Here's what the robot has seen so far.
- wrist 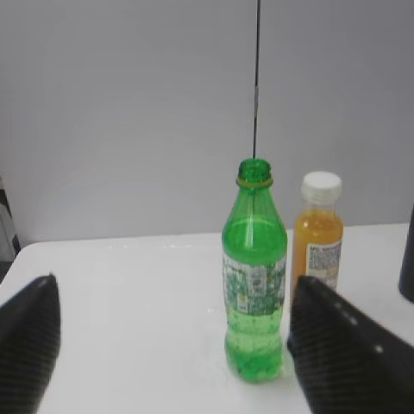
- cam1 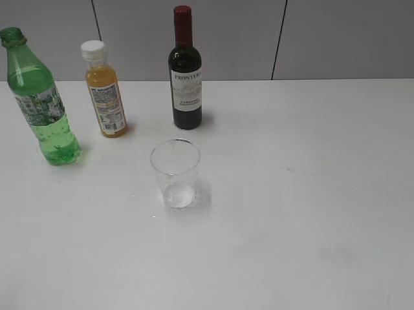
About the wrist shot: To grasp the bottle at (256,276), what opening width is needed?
about 5.7 cm
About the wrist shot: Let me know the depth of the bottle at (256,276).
about 38.4 cm
